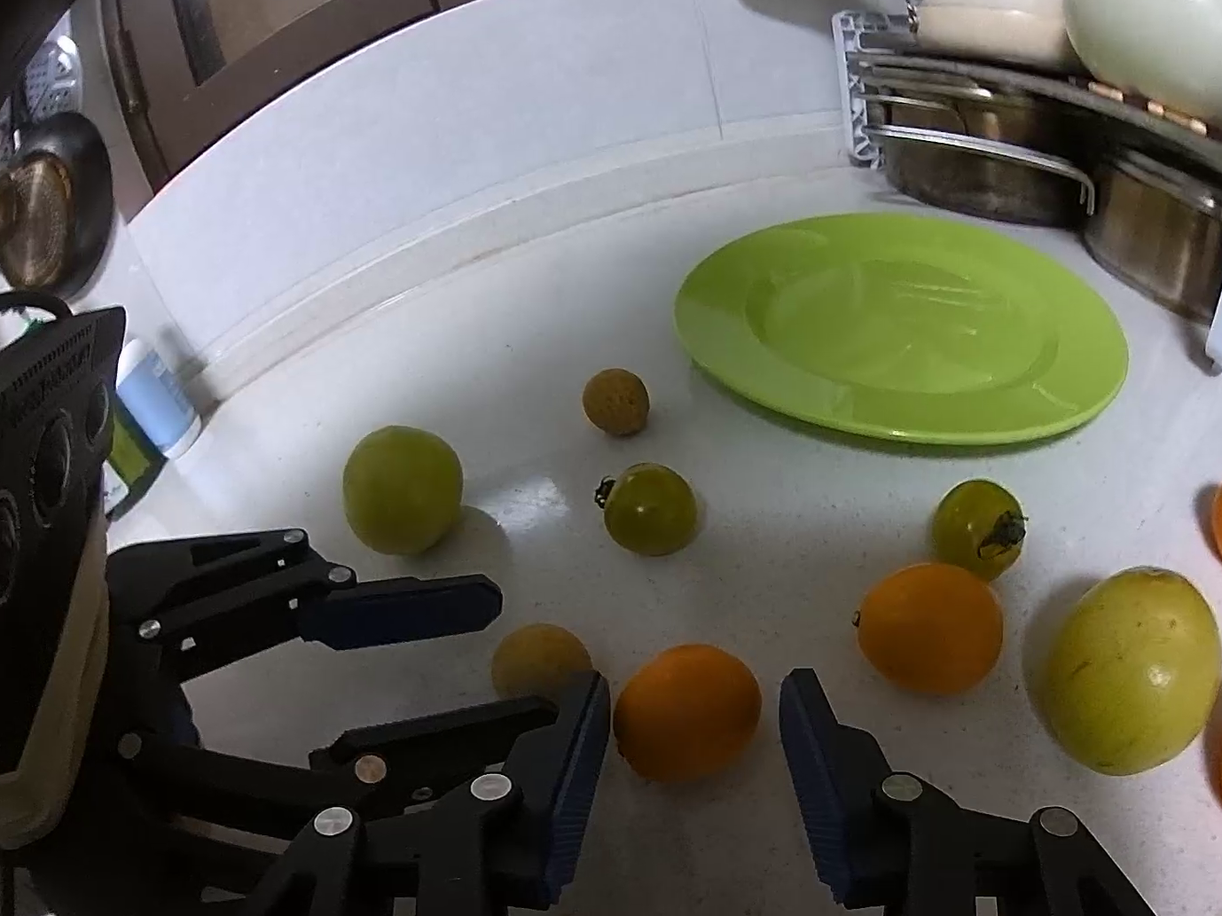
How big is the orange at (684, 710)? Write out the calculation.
Physical span ≈ 2.8 cm
Edge pixels: (648, 663), (727, 765)
Apparent span = √((727 − 648)² + (765 − 663)²) = 129 px
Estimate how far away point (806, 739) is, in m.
0.091
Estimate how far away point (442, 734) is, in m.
0.103
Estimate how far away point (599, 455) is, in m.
0.216
